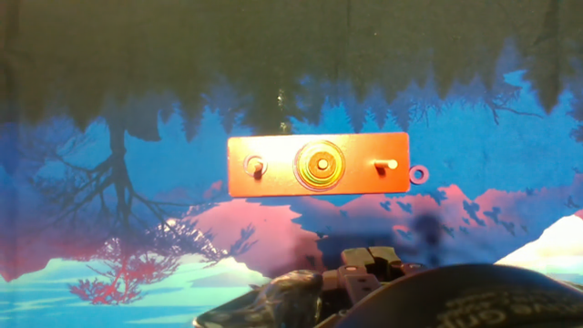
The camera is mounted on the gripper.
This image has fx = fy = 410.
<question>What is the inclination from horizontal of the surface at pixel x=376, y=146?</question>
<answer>~1 degree</answer>
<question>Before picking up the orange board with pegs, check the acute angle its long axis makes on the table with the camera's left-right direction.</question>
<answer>~2 degrees</answer>
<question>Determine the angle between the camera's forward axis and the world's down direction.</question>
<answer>~0 degrees</answer>
